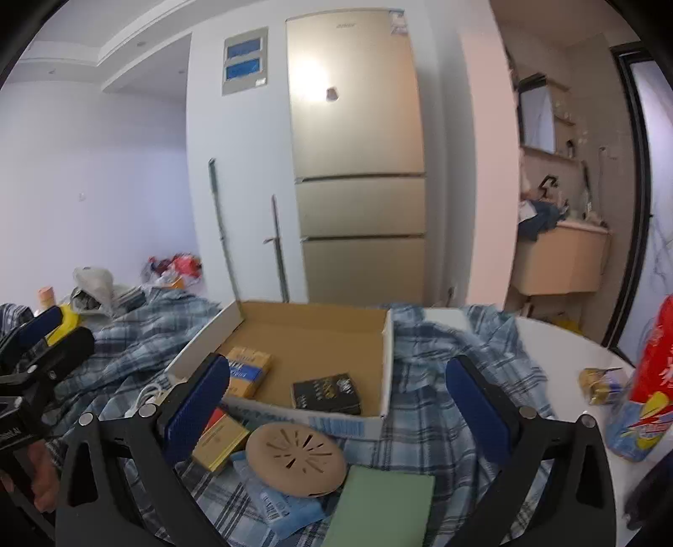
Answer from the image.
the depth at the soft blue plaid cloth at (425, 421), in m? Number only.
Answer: 0.215
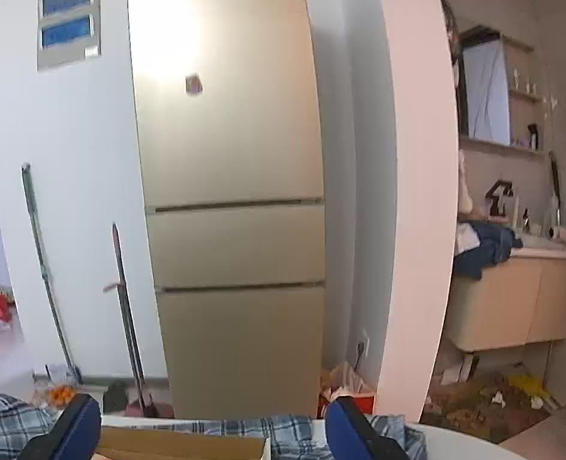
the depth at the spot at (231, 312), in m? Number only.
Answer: 1.094
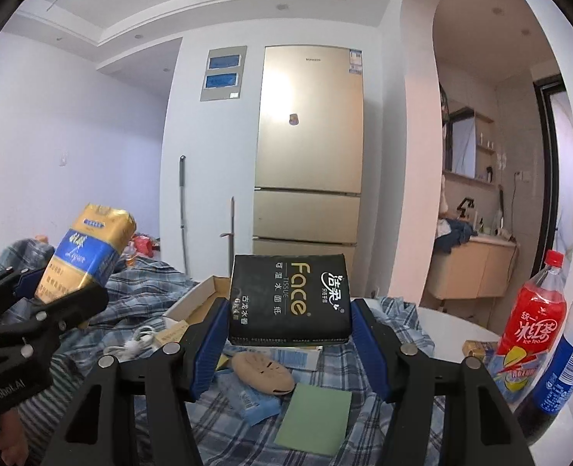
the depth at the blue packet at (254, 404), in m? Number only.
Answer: 0.197
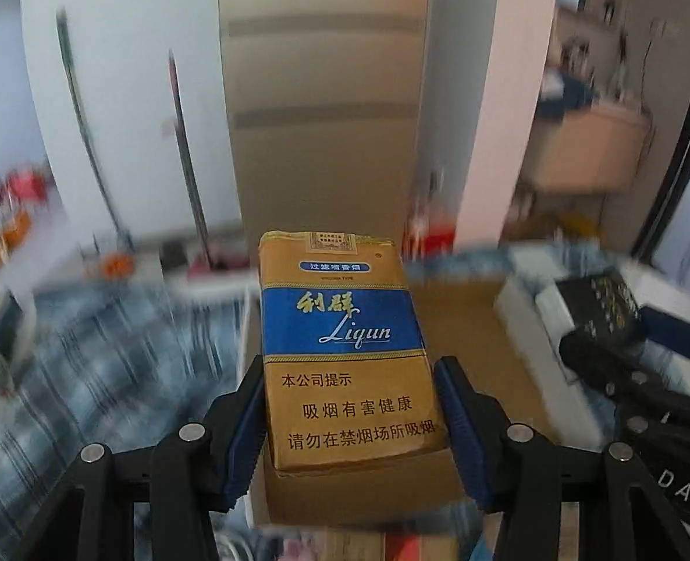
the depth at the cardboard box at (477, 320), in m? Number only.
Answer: 0.330
